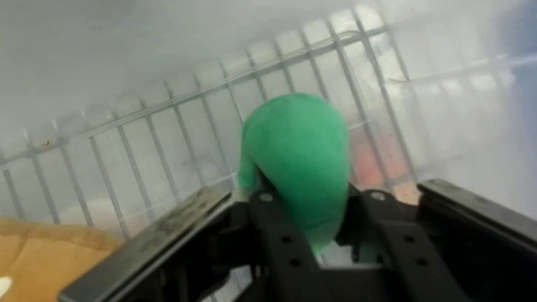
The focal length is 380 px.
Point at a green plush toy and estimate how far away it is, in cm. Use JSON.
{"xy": [302, 146], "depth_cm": 14.0}
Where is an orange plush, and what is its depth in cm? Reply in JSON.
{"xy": [15, 256], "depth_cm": 19.2}
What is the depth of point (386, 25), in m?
0.26
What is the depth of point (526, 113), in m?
0.26
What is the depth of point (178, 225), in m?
0.11
